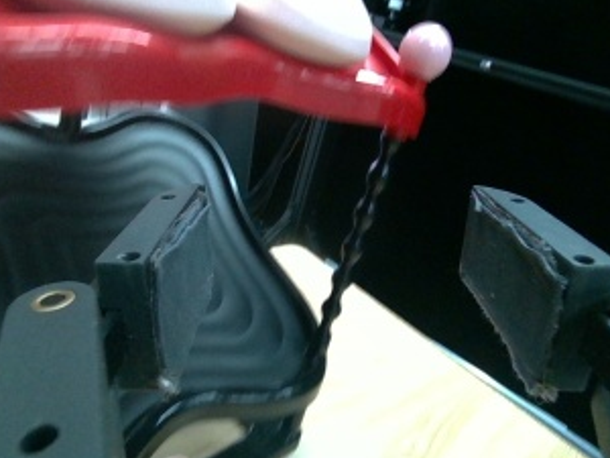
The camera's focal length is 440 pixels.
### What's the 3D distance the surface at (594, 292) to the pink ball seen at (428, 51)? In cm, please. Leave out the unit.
21.8

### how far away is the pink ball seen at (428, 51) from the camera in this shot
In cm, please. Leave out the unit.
26.0

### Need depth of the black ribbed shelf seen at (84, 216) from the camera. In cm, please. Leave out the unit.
32.7

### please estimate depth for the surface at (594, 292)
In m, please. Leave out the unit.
0.076

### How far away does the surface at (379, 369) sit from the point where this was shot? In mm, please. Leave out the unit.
533

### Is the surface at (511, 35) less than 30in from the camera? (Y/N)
N.

